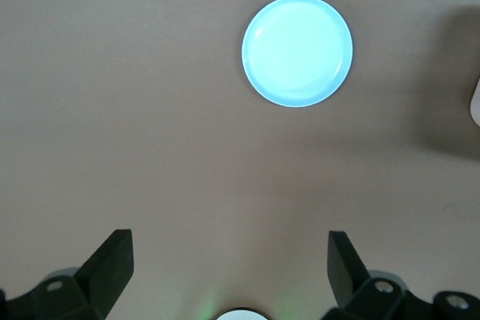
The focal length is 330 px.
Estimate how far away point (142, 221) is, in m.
0.678
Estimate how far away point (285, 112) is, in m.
0.606
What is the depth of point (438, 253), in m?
0.655
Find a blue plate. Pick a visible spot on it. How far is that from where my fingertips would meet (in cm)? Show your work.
Where the fingertips would meet: pixel (230, 249), depth ≈ 16.4 cm
Blue plate: pixel (298, 41), depth ≈ 56.8 cm
Forward = object depth − fingertip depth = 56.8 − 16.4 = 40.4 cm
Right of the fingertips ≈ 9.1 cm
Down from the fingertips ≈ -20.4 cm
Distance = √(forward² + right² + down²) = √(40.4² + 9.1² + (-20.4)²) = 46.2 cm
